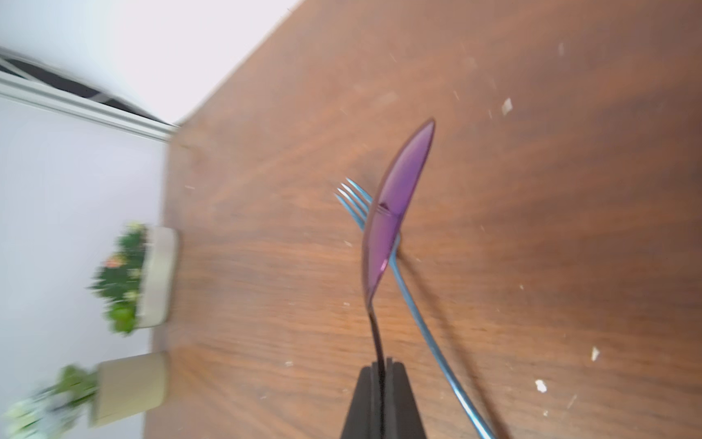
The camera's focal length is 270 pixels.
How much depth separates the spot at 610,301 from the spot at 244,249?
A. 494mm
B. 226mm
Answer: B
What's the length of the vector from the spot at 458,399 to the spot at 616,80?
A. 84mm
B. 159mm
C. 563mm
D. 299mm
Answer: B
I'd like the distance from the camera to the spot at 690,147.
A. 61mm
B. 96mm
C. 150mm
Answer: B
